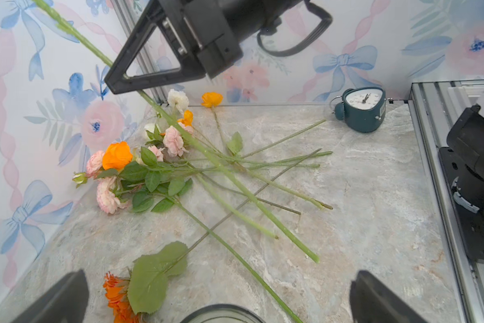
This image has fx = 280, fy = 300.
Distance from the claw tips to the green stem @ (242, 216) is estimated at 410mm.
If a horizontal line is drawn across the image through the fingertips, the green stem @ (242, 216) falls above it.
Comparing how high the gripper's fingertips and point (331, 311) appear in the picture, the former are higher.
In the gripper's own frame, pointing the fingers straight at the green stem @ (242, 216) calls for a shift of 42mm right and 268mm down.
